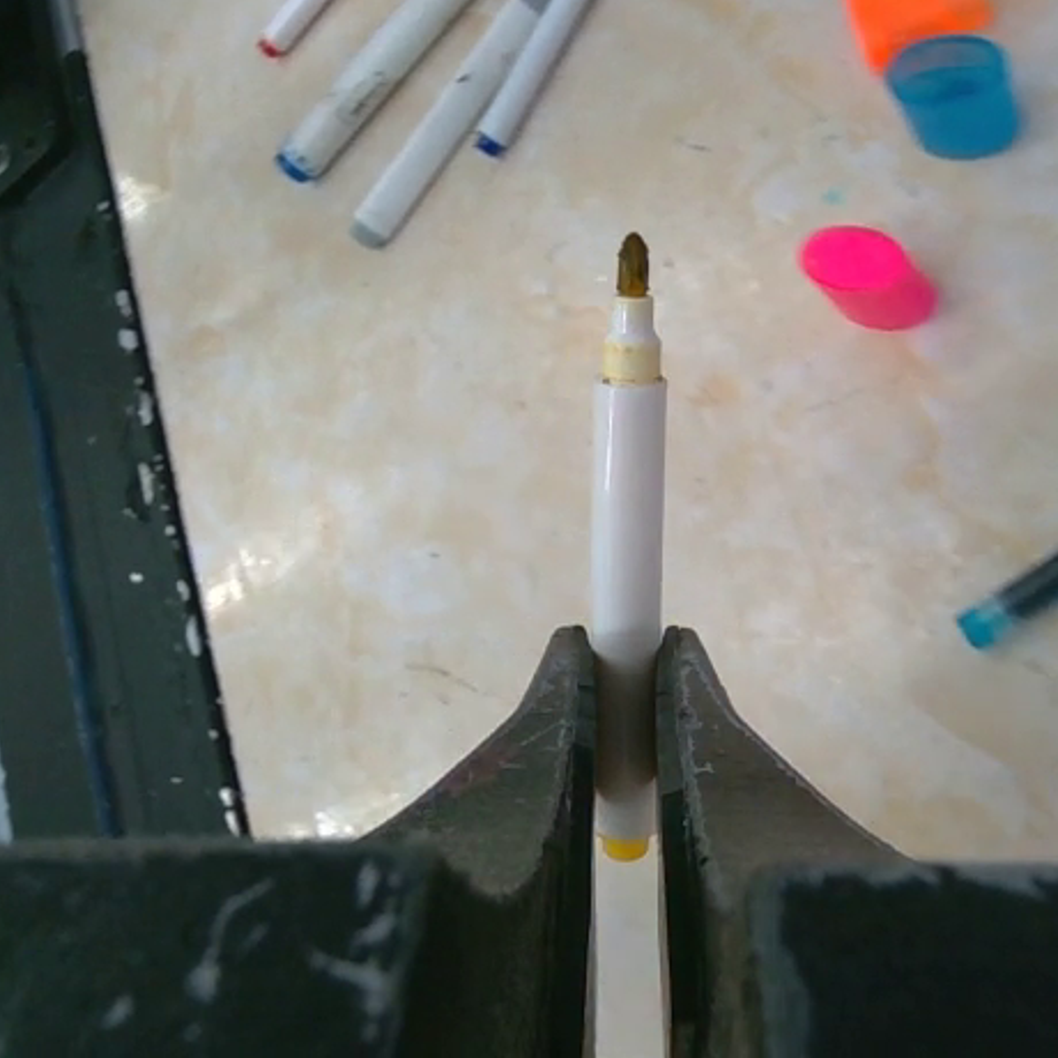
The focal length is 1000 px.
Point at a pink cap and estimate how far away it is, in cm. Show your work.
Pixel: (854, 261)
Edges: (838, 306), (900, 247)
Size in pixels = sqrt((900 - 838)**2 + (306 - 247)**2) = 86 px
Real size ~ 1.9 cm
Depth = focal length * real size / size in pixels = 1000 * 1.9 / 86 = 22.1 cm
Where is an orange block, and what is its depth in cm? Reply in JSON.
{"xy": [916, 1], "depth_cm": 24.2}
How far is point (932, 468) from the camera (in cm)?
24.2
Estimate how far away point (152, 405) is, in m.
0.382
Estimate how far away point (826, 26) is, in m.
0.267
